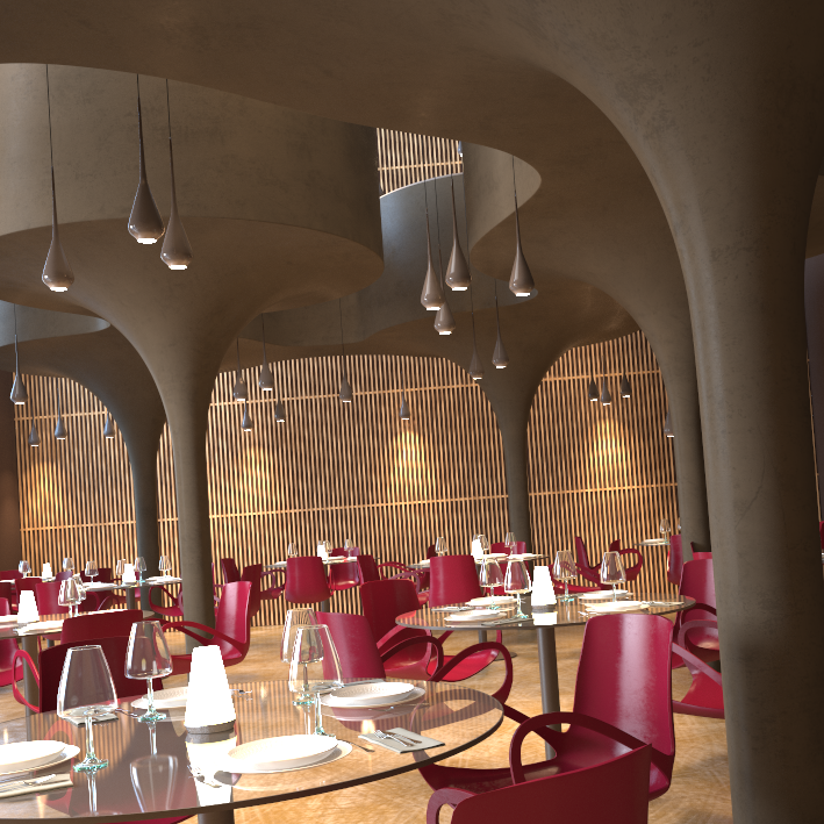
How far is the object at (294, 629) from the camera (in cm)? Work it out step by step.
Opposite edges: (301, 607), (296, 704)
Actual span ~ 30.9 cm
Span in pixels = sqrt((301 - 296)**2 + (704 - 607)**2) = 97 px
Focal length ~ 1030 px
Depth = focal length * actual span / span in pixels = 1030 * 30.9 / 97 = 328.1 cm
